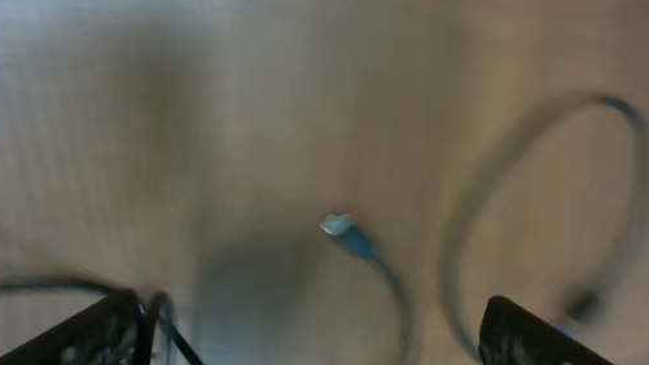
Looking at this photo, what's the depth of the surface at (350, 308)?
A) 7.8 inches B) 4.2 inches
A)
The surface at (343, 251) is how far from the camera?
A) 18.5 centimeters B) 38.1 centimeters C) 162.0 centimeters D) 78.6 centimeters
A)
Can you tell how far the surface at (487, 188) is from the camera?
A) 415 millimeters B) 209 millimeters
B)
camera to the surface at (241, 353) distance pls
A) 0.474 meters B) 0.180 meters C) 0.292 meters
B)
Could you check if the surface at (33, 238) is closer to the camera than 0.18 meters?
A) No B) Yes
B)
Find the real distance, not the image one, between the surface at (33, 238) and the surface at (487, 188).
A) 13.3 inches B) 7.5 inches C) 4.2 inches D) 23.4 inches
B)
